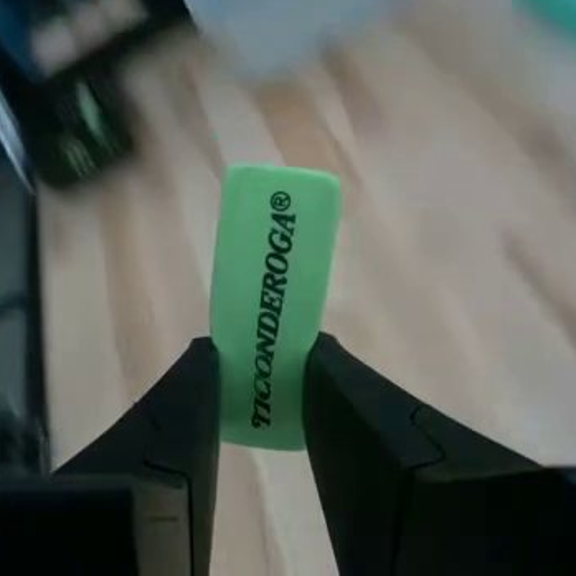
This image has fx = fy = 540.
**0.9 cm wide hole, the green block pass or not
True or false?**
false

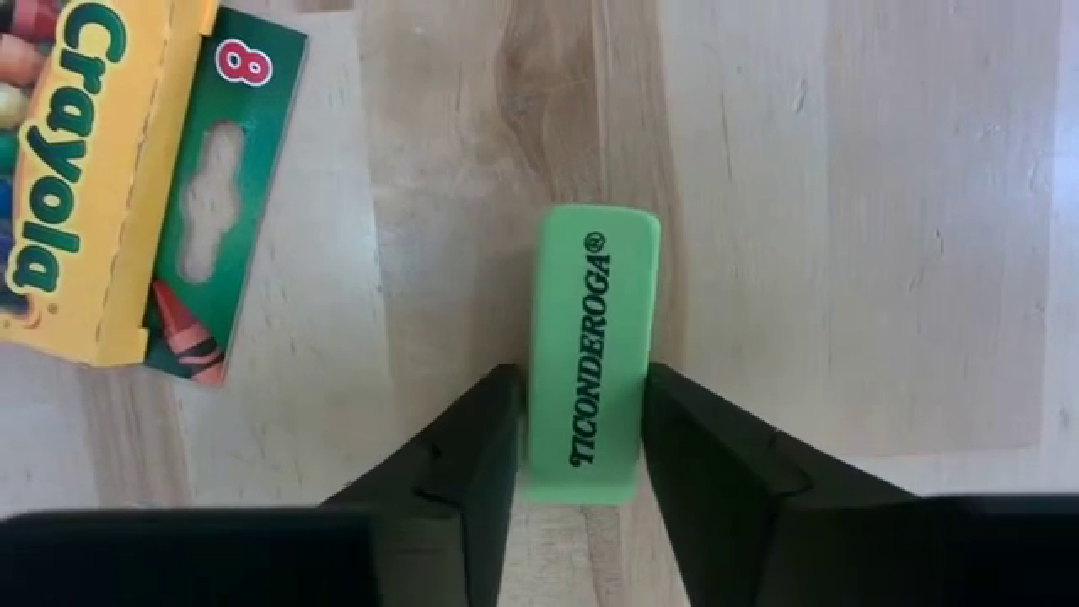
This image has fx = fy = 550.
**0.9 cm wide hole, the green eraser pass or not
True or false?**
false

